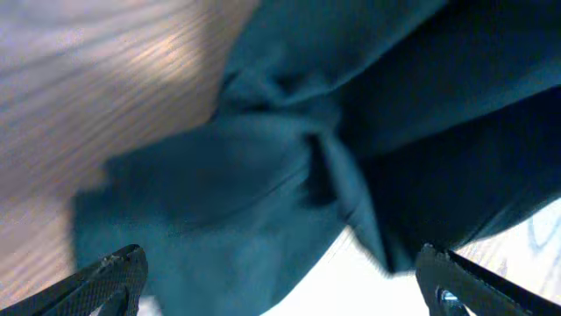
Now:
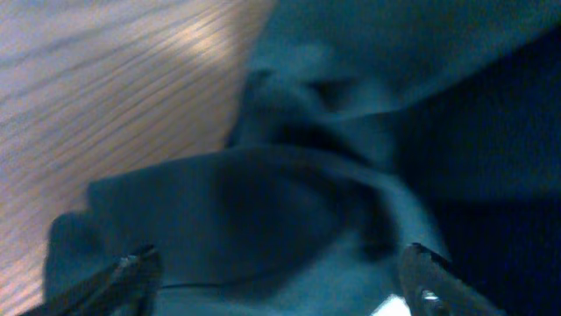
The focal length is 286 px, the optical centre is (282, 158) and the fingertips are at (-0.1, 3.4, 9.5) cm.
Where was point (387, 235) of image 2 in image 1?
[328, 187]
